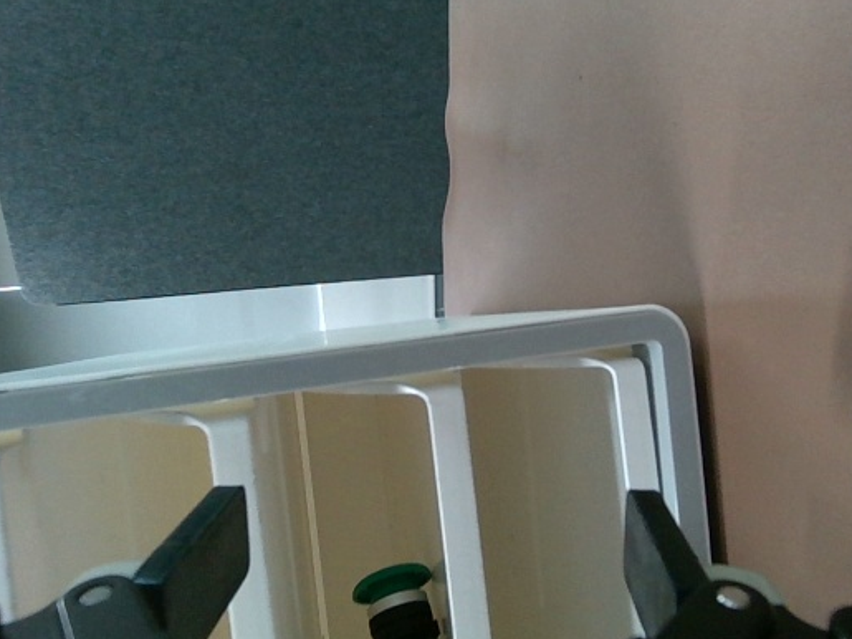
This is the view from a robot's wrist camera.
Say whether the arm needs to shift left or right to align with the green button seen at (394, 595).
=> left
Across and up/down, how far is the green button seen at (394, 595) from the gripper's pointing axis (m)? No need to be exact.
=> left: 0.03 meters; down: 0.10 meters
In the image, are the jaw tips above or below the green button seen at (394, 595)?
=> above
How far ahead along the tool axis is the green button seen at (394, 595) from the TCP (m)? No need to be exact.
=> 0.13 meters
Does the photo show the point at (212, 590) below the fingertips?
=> yes
